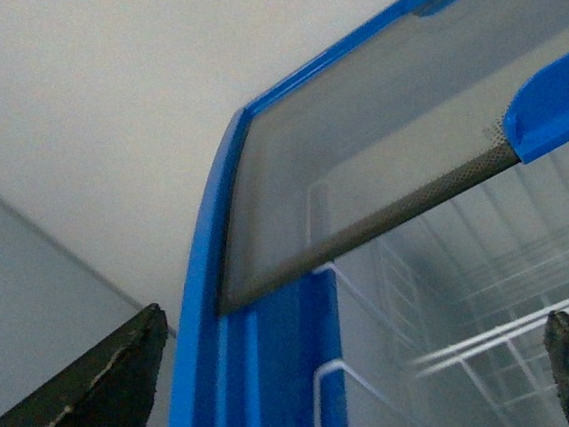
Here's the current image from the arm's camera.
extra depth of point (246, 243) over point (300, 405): 5.5 cm.
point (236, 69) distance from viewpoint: 55.7 cm.
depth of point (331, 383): 31.4 cm.
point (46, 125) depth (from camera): 60.3 cm.
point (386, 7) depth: 51.5 cm.
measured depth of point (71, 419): 6.8 cm.
